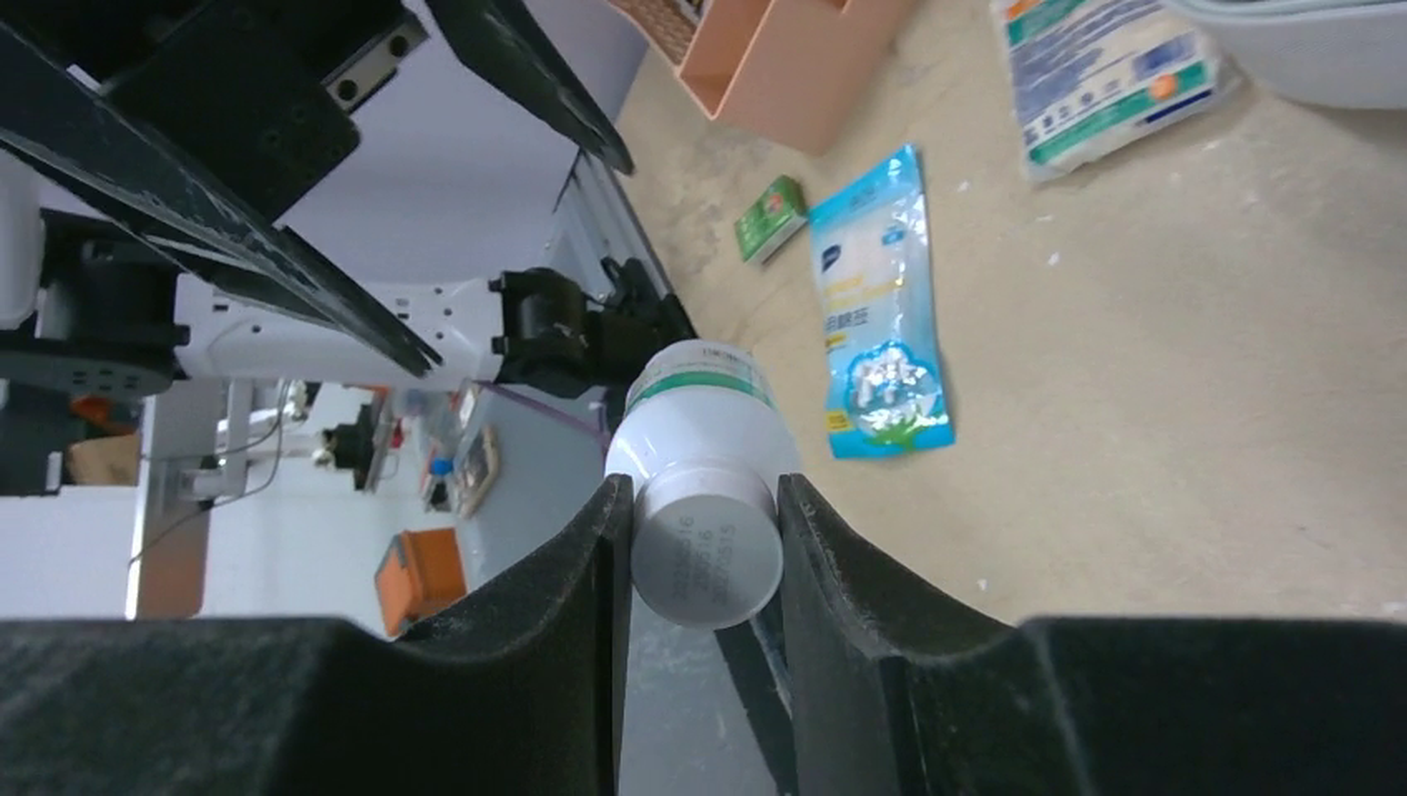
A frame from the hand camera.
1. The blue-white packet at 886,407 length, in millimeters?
Approx. 172 mm
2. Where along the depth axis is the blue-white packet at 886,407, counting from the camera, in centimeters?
Approx. 40.6 cm
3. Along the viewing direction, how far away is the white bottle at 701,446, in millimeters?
Approx. 149 mm
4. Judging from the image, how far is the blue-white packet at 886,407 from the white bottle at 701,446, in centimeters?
Approx. 27.6 cm
